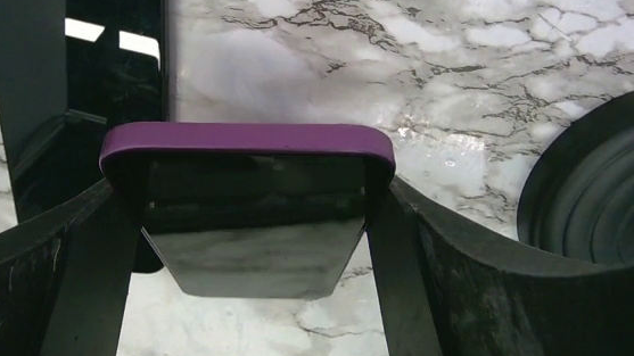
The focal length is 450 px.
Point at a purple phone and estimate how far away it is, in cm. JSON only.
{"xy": [253, 210], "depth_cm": 12.3}
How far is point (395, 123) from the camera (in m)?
0.188
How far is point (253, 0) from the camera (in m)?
0.171
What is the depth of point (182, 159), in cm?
10.1
